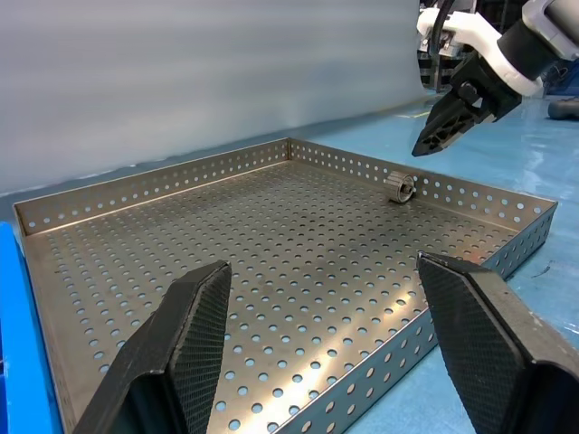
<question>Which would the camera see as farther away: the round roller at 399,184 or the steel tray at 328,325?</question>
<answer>round roller</answer>
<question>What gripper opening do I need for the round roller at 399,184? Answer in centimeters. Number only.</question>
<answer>3.4</answer>
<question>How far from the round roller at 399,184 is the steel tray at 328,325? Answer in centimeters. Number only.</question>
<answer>21.4</answer>
